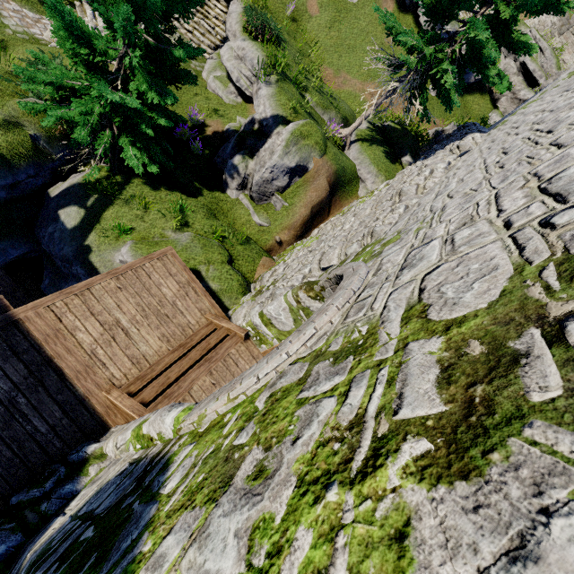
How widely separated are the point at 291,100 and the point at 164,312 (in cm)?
914

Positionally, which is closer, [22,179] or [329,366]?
[329,366]

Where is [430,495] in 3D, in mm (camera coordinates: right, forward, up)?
(378, 754, -548)

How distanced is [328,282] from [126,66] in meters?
7.70

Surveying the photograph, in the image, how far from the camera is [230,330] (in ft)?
21.4

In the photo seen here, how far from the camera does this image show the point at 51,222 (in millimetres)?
8531

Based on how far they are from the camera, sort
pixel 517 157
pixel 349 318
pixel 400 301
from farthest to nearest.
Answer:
pixel 517 157 > pixel 349 318 > pixel 400 301

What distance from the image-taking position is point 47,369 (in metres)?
4.57

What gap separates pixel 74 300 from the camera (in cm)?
523

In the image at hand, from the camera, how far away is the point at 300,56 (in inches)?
565

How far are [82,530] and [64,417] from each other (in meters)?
2.77

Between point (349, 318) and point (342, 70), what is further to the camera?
point (342, 70)

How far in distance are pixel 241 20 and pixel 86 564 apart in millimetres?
18157

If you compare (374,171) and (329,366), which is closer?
(329,366)

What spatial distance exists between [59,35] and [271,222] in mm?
7692

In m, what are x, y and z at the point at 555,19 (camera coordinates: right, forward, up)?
(18.31, 19.56, 18.25)

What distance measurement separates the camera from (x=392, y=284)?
8.31ft

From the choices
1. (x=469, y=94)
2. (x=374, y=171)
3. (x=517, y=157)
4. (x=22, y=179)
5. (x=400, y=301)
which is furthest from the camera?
(x=469, y=94)

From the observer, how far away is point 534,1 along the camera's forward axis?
26.0 ft

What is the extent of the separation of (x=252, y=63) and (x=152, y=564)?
1441cm

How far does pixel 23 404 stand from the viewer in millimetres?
4230

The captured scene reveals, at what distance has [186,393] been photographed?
525 centimetres

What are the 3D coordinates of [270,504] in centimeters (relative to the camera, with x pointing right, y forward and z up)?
(-7, 113, -86)
